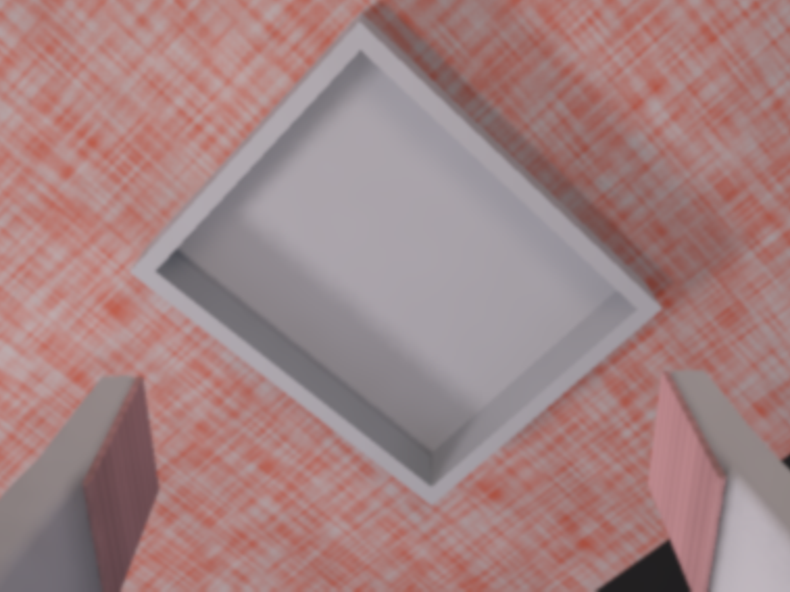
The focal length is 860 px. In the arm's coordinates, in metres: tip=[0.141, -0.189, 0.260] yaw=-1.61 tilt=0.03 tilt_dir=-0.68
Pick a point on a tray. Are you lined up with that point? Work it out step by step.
Tray: at (395, 267)
Spot straight below the gripper: (387, 73)
Offset right in the image ~ 0.002 m
Offset up in the image ~ -0.095 m
Image right, in the arm's axes = (cos(yaw), sin(yaw)) = (cos(-1.61), sin(-1.61)) = (-0.039, -0.999)
Image up, in the arm's axes = (-sin(yaw), cos(yaw)) = (0.999, -0.039)
Move = offset right * image right + offset up * image up = 0.002 * (-0.039, -0.999) + (-0.095) * (0.999, -0.039) = (-0.095, 0.002) m
New position = tip + move = (0.141, -0.189) + (-0.095, 0.002) = (0.046, -0.187) m
Length of the move = sqrt((-0.095)**2 + 0.002**2) = 0.095 m
Lined up (within 0.02 m)? 0.095 >= 0.02, so no
